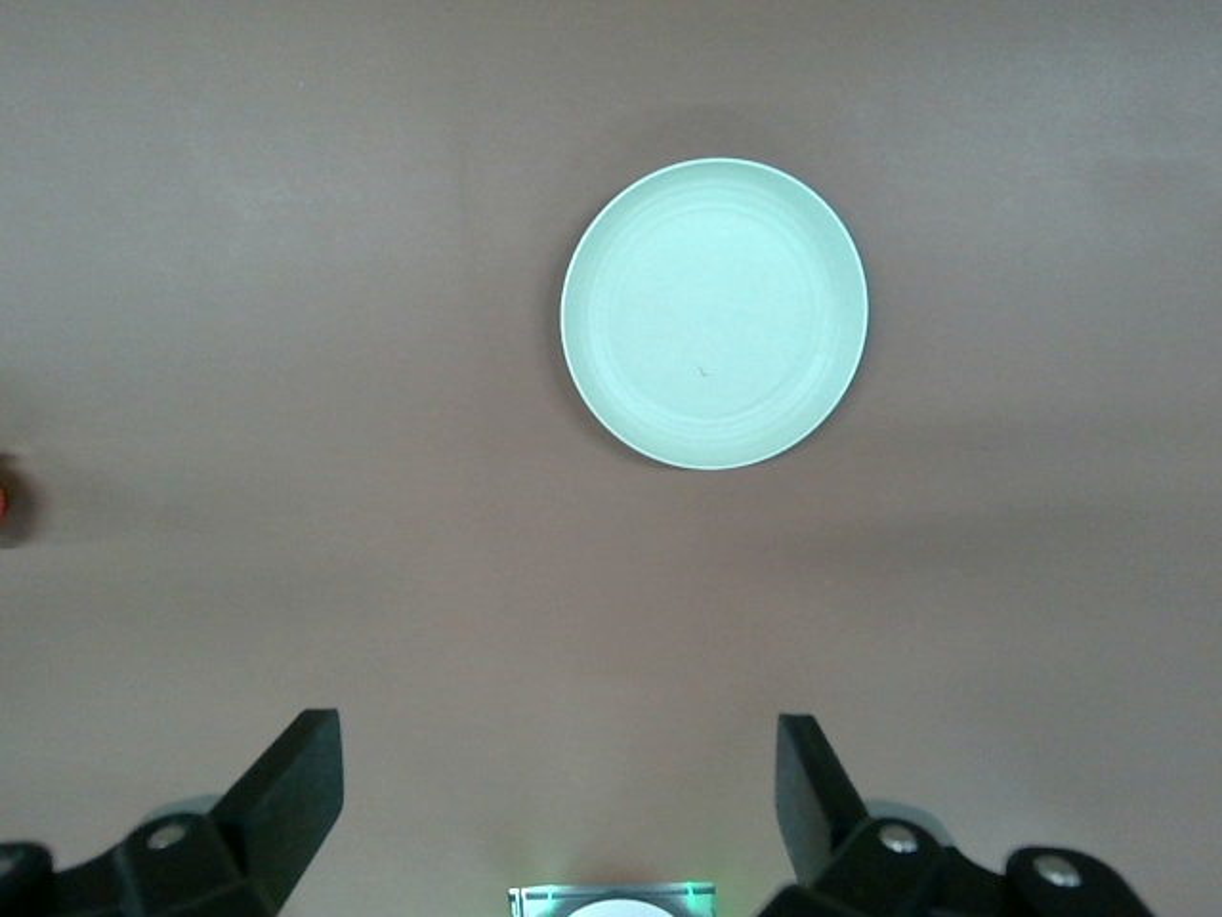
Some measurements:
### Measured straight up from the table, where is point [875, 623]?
0.0 cm

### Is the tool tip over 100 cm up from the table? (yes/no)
no

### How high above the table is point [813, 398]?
1.6 cm

